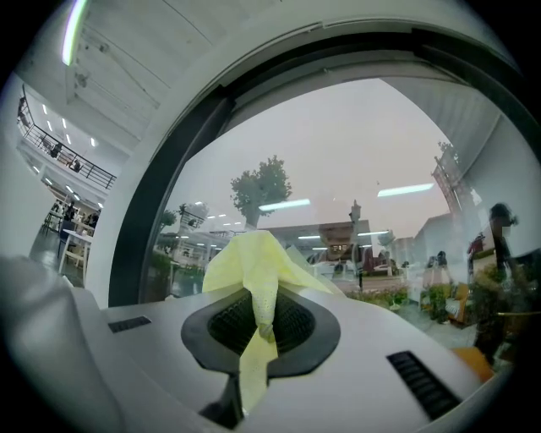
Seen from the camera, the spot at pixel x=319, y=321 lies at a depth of 68 mm.
